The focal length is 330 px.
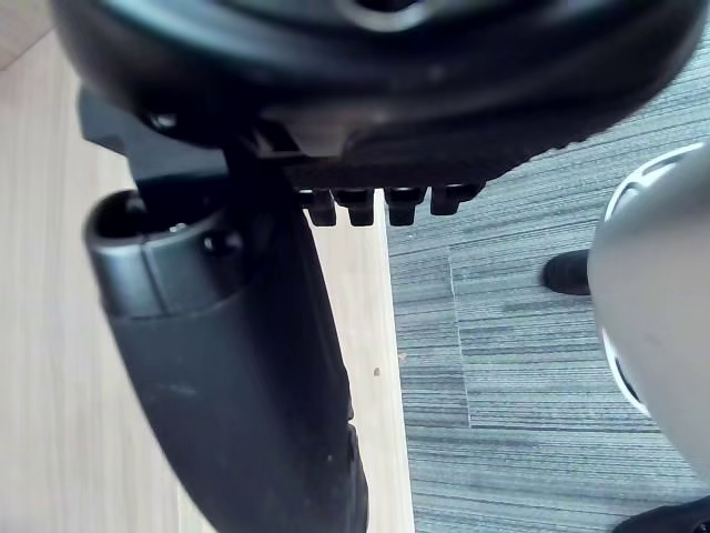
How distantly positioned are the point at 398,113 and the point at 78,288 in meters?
0.359

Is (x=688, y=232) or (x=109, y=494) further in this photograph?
(x=109, y=494)

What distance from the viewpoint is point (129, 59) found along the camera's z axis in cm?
4.0

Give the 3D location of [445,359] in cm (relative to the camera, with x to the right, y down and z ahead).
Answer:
(15.3, 16.0, 61.7)

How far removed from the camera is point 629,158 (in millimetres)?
526

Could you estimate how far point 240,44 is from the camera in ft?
0.124

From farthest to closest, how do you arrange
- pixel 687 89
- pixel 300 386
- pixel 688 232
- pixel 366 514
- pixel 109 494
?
pixel 687 89
pixel 109 494
pixel 688 232
pixel 366 514
pixel 300 386

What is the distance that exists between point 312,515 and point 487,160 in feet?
0.284

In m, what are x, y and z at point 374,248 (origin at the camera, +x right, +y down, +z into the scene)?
(0.024, -0.046, 0.648)

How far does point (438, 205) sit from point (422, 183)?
4.0 cm

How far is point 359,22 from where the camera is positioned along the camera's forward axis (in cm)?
3.7

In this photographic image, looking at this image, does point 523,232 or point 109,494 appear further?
point 523,232

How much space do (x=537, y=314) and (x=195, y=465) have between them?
596 mm

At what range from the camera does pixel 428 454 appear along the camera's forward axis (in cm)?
61.3

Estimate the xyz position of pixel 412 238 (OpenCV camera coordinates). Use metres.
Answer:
(0.099, -0.067, 0.664)

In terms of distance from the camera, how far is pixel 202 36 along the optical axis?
37 mm

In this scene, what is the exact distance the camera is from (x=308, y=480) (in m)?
0.070

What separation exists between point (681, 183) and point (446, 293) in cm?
47.5

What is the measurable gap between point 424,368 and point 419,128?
24.62 inches

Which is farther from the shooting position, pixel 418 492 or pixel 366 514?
pixel 418 492

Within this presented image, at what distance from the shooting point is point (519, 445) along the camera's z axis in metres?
0.554

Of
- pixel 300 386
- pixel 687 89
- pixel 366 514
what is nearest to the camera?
pixel 300 386

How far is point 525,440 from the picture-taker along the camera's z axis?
0.552m
